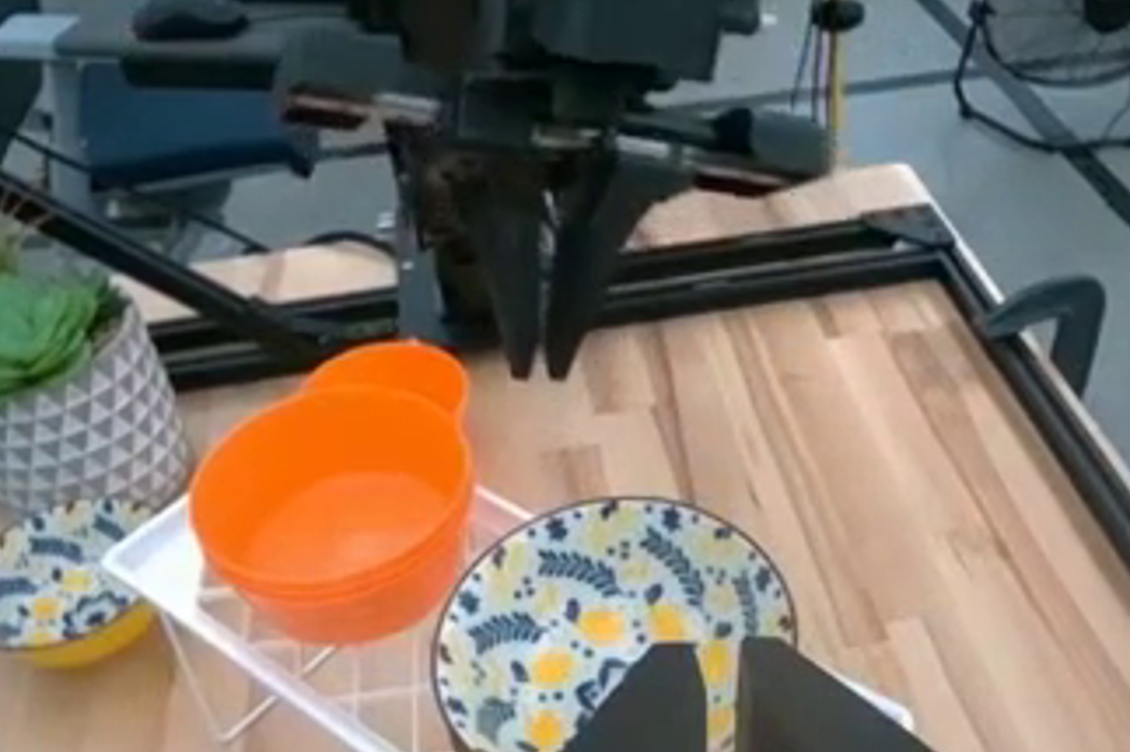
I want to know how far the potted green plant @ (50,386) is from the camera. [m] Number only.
0.674
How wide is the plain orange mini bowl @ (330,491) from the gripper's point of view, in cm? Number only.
11.5
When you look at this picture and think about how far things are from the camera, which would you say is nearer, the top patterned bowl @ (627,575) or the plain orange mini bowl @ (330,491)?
top patterned bowl
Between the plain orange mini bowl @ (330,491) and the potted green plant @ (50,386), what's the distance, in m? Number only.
0.258
